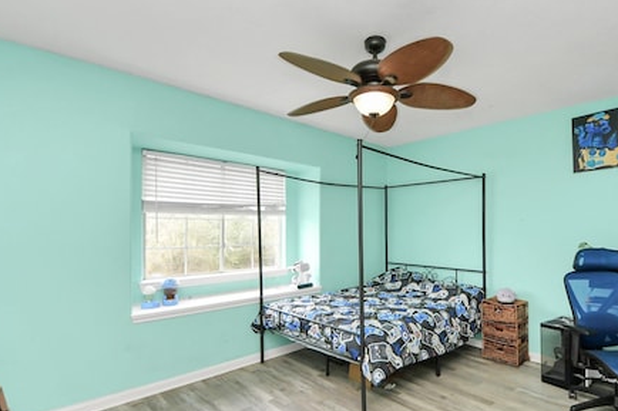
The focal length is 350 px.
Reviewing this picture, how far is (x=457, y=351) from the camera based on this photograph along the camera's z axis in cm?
362

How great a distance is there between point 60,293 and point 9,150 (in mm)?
1007

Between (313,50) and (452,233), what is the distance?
9.13ft

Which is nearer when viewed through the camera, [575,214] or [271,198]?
[575,214]

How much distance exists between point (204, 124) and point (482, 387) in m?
3.37

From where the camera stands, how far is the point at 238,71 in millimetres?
2861

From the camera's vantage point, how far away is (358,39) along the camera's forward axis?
2.27 metres

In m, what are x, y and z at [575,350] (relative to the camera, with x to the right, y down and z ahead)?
(1.84, 1.00, 2.14)

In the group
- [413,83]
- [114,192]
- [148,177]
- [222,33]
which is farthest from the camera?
[148,177]

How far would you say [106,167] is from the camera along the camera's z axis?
9.40ft

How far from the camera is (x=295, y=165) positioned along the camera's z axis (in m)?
4.15

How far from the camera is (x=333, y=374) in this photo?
315cm

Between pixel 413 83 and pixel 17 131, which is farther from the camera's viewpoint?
pixel 17 131

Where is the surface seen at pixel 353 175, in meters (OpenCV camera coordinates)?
(0.62, -0.37, 4.58)

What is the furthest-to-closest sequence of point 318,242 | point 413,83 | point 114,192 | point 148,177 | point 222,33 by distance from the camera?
point 318,242
point 148,177
point 114,192
point 222,33
point 413,83

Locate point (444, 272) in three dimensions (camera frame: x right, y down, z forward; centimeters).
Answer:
(173, 85, 418)

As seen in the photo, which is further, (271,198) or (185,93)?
(271,198)

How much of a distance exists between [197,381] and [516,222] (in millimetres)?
3534

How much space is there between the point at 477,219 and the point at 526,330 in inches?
50.9

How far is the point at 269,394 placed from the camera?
2803mm

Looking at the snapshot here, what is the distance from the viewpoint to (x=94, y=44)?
258 centimetres

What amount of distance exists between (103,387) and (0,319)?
822 millimetres

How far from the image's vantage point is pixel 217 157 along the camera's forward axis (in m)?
3.76
